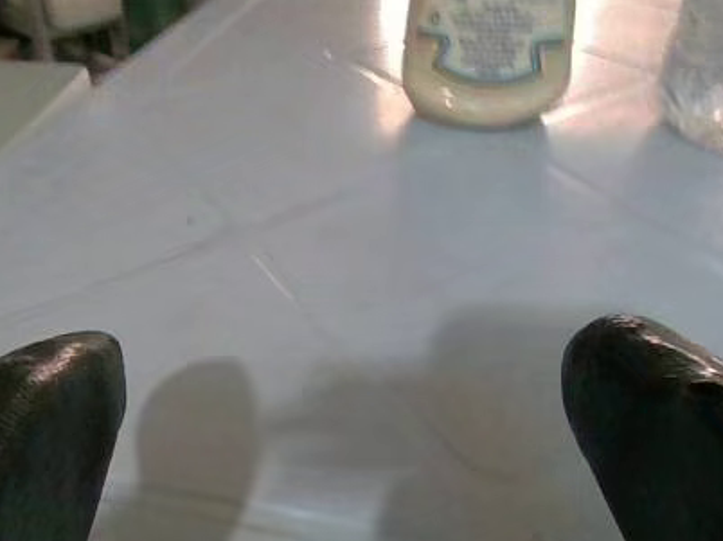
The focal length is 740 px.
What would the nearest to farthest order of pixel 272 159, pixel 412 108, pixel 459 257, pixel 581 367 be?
1. pixel 581 367
2. pixel 459 257
3. pixel 272 159
4. pixel 412 108

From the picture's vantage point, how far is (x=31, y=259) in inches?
7.66

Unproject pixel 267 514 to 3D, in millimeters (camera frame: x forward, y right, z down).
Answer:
(128, -17, 44)

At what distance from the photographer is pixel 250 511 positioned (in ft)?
0.42

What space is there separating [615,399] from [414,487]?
0.06 metres

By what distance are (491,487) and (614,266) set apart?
9.1cm

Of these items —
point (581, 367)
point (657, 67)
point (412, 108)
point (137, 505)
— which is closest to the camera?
point (581, 367)

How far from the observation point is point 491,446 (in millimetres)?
145

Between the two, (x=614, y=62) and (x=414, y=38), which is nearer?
(x=414, y=38)

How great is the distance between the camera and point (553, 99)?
273mm

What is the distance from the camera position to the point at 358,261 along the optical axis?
0.656 feet

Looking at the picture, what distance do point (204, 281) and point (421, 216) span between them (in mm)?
71

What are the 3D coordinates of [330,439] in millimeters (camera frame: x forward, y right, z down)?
(144, -6, 34)

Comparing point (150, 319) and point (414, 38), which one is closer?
point (150, 319)

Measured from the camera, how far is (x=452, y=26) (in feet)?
0.84

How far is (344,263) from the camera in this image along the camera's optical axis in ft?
0.65

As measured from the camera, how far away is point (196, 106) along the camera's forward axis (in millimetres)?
295

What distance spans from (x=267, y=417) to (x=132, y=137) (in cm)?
15.7

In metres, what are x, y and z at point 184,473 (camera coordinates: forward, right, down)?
(0.135, -0.034, 0.039)

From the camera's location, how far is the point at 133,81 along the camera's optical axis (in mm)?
320

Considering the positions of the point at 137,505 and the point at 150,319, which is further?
the point at 150,319

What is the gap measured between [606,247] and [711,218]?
0.04 meters

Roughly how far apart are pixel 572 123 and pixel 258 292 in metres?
0.16
